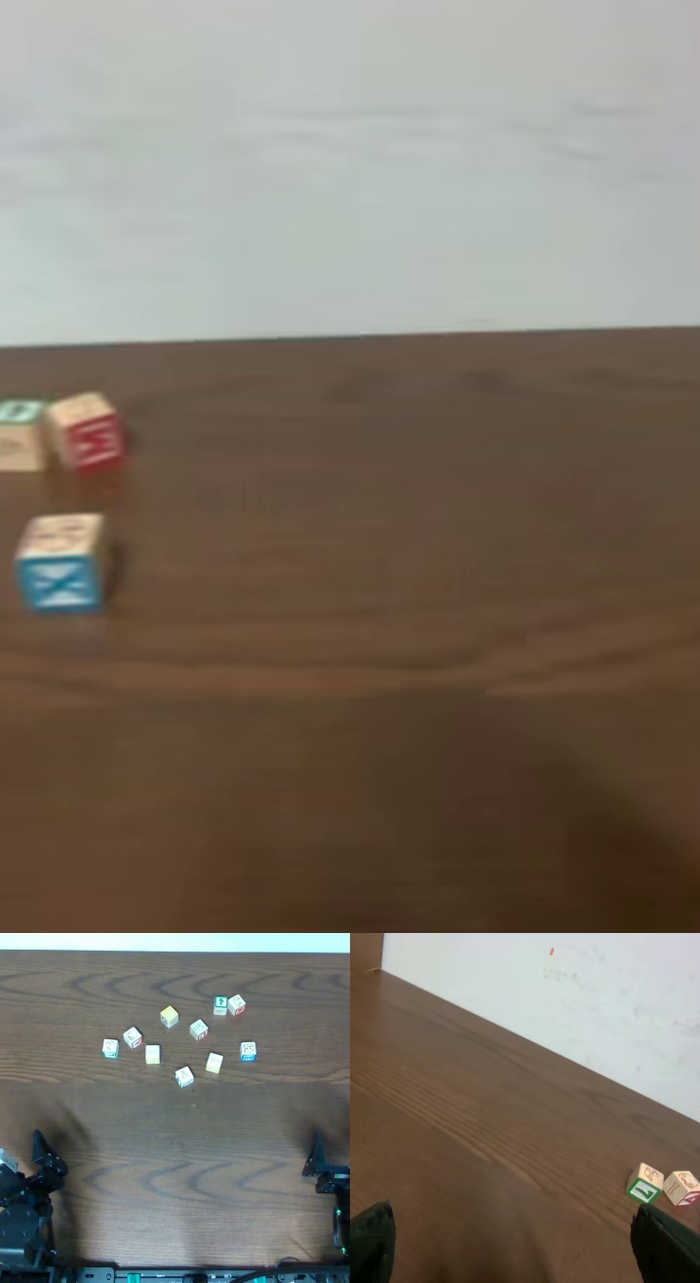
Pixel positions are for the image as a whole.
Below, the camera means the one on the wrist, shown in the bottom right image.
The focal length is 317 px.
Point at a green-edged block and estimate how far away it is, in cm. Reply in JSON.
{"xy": [644, 1184], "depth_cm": 35.3}
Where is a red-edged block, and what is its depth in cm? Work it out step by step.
Location: (684, 1188)
Edge pixels: (670, 1199), (694, 1176)
Span in pixels = √((694 − 670)² + (1199 − 1176)²) = 33 px
Real span ≈ 4.0 cm
Depth = focal length × real span ÷ span in pixels = 317 × 4.0 ÷ 33 = 38.4 cm
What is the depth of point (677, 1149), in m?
0.479
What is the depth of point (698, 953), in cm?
46.5
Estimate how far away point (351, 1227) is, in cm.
7.5
